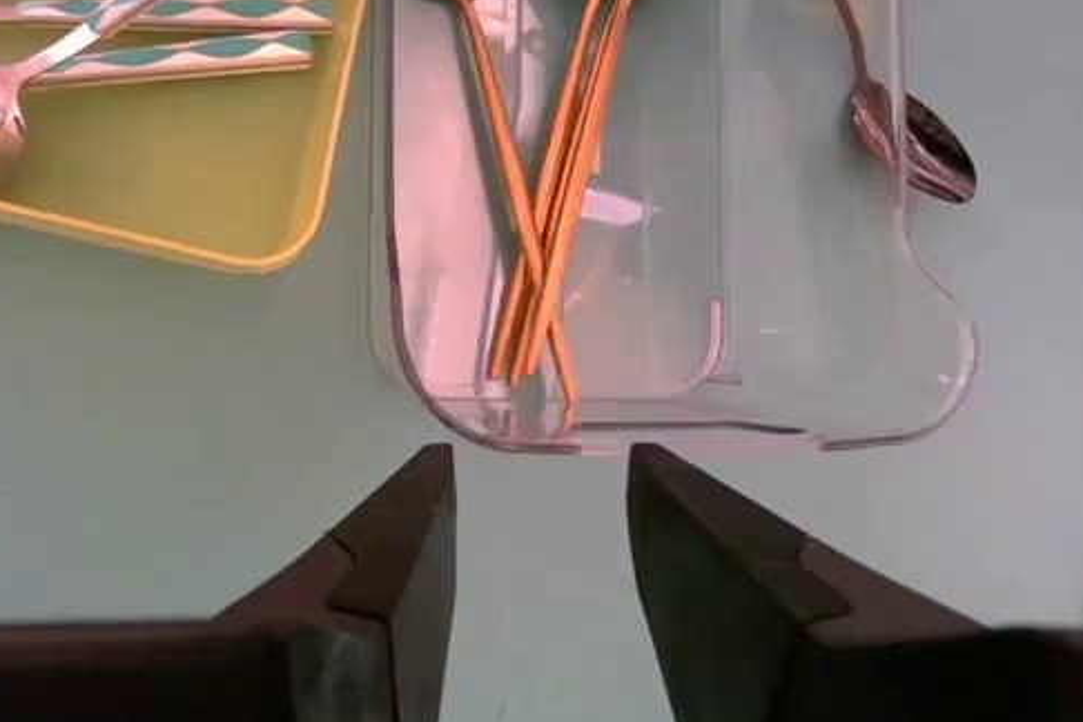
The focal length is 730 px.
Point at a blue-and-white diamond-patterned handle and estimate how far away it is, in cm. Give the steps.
Location: (275, 52)
Edges: (50, 69), (313, 48)
Size in pixels = sqrt((313 - 50)^2 + (69 - 48)^2) = 264 px
Physical size: about 8.1 cm
Depth = focal length * physical size / size in pixels = 730 * 8.1 / 264 = 22.4 cm
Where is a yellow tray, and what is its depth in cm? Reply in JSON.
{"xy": [174, 168], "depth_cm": 24.1}
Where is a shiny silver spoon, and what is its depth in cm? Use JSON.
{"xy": [943, 166], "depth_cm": 32.7}
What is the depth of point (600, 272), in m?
0.29
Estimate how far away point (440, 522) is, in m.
0.08
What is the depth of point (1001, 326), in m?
0.34
